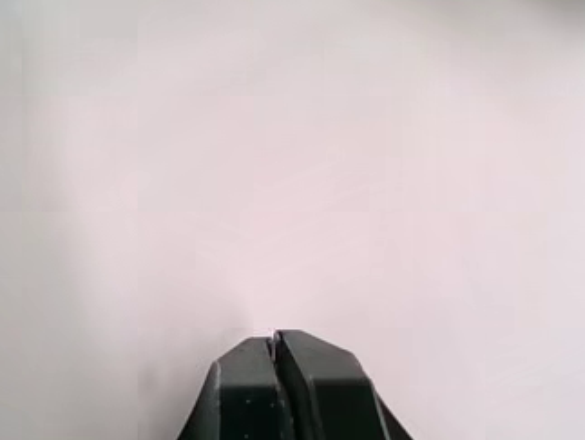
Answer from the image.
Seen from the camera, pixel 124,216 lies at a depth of 118 millimeters.
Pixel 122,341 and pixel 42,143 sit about 41 millimeters from each other.
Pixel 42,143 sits 125 millimeters from the camera.
